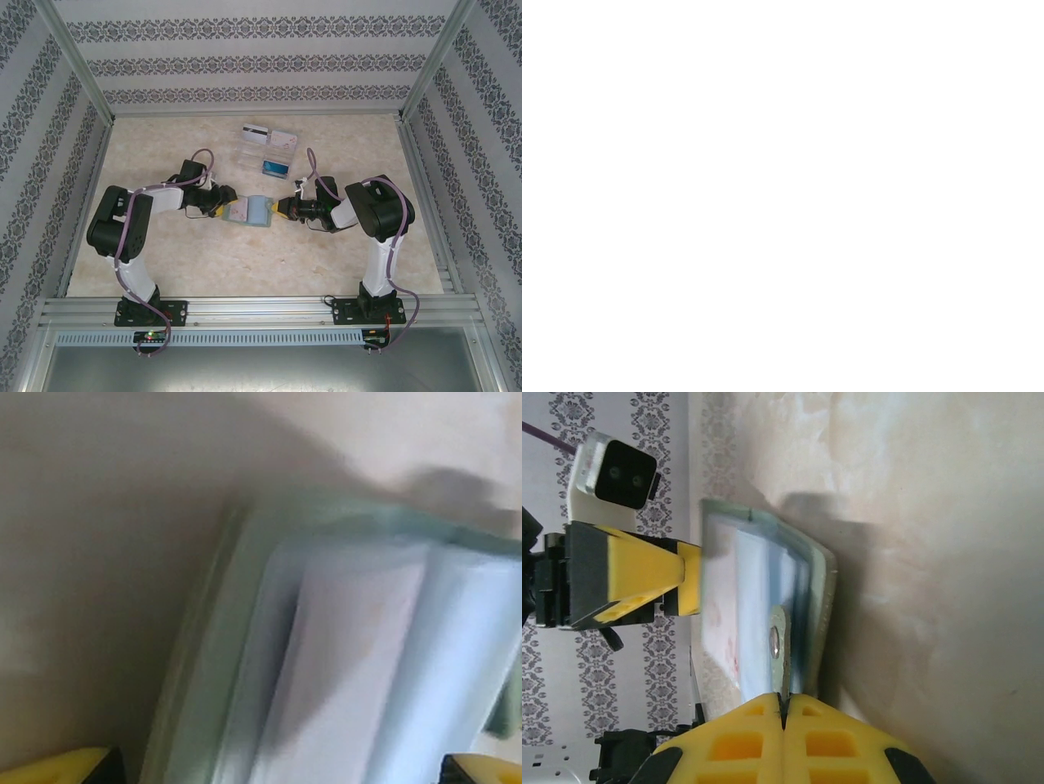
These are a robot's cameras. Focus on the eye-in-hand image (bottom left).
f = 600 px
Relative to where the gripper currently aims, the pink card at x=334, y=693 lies 0.9 centimetres to the right and 0.4 centimetres up.
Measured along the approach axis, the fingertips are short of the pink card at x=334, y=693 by 1.7 centimetres.
